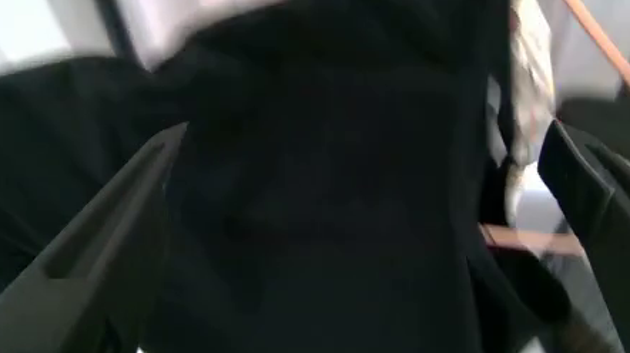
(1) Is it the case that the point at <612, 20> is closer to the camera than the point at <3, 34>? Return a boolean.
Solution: false
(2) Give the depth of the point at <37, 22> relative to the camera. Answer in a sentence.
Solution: It's roughly 81.3cm from the lens.
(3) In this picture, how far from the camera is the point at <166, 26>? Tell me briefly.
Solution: 89.4cm.
